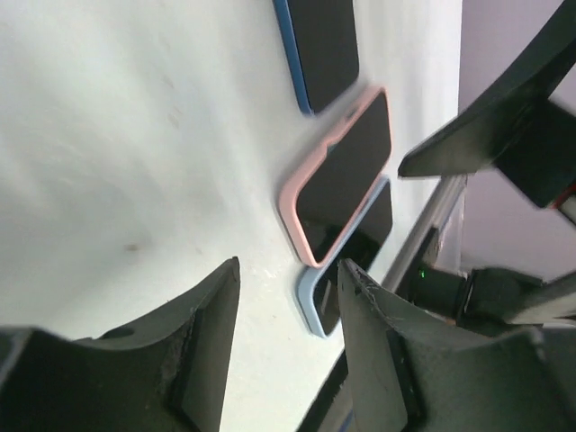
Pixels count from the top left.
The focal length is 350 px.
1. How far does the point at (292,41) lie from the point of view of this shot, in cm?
19.8 cm
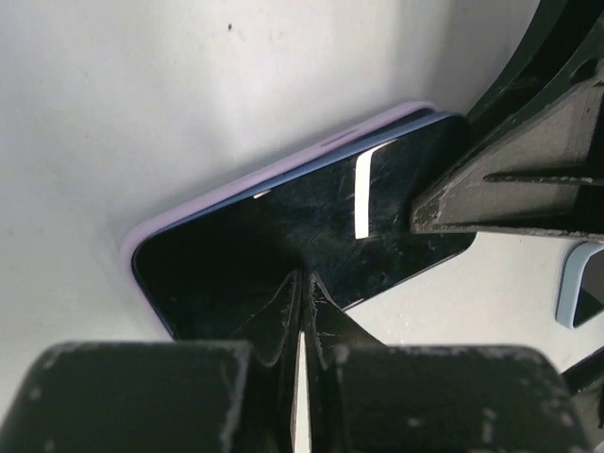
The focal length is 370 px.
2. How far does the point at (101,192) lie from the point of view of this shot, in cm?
12.2 cm
